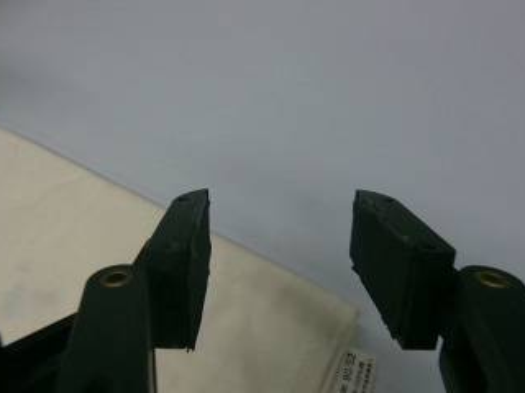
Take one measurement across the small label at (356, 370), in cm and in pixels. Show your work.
True size ≈ 1.5 cm
Edge pixels: (333, 370), (376, 370)
Size in the image = 376 - 333 = 43 px
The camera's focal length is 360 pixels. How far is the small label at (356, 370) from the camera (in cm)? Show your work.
Distance = focal length × true size / size in the image = 360 × 1.5 / 43 = 12.6 cm
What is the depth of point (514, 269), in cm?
13.7
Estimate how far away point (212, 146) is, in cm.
18.6
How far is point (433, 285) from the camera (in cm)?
7.0
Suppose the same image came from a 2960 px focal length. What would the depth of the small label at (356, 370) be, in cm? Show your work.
Distance = focal length × true size / size in the image = 2960 × 1.5 / 43 = 103.3 cm
